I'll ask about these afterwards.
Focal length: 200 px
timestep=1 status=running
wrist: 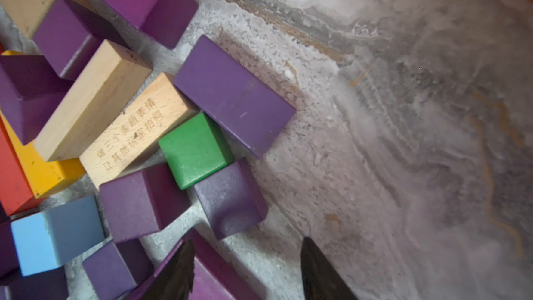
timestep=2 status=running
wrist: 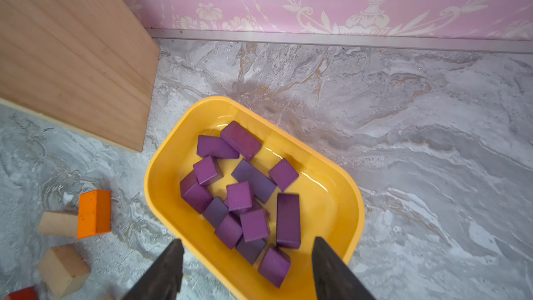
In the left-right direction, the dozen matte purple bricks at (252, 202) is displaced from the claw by 0.9cm right.
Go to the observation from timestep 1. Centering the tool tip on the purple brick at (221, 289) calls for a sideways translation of 1.3cm left.
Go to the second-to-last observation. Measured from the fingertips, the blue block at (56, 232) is 10.8cm away.
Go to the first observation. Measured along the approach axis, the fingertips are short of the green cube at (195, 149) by 3.0cm.
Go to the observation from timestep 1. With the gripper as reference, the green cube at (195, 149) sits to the left.
